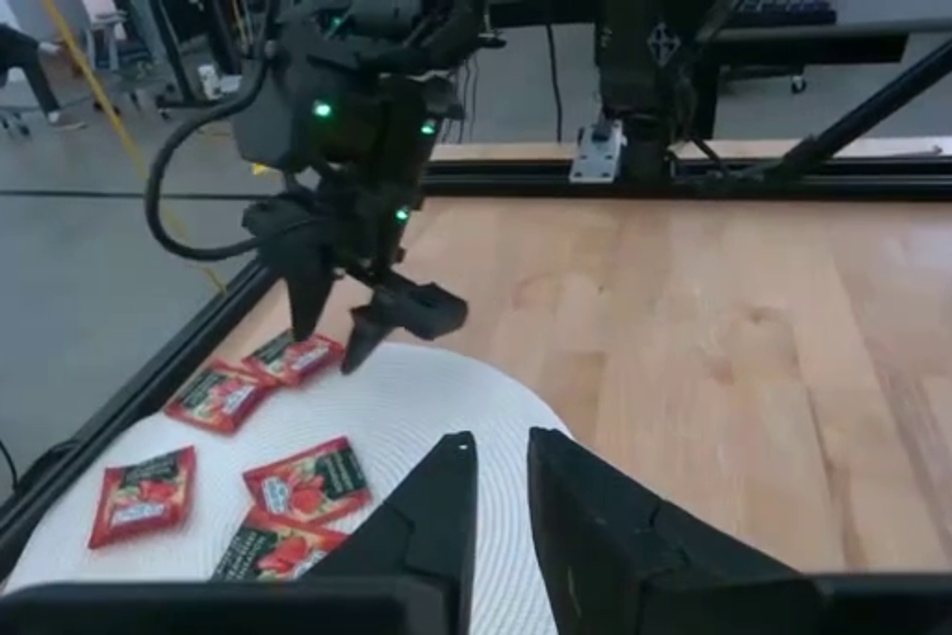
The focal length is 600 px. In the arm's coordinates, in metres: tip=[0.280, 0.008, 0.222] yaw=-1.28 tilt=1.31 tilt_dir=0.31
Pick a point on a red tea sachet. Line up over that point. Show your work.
Red tea sachet: at (143, 504)
Where the gripper would land: below the image
Offset right in the image ≈ -0.230 m
Offset up in the image ≈ 0.186 m
Image right, in the arm's axes = (cos(yaw), sin(yaw)) = (cos(-1.28), sin(-1.28)) = (0.287, -0.958)
Image up, in the arm's axes = (-sin(yaw), cos(yaw)) = (0.958, 0.287)
Move = offset right × image right + offset up × image up = -0.230 × (0.287, -0.958) + 0.186 × (0.958, 0.287) = (0.112, 0.274) m
New position = tip + move = (0.280, 0.008) + (0.112, 0.274) = (0.392, 0.282) m
Distance to move = √(0.112² + 0.274²) = 0.296 m
Lined up before moving (within 0.02 m)? 0.296 ≥ 0.02, so no
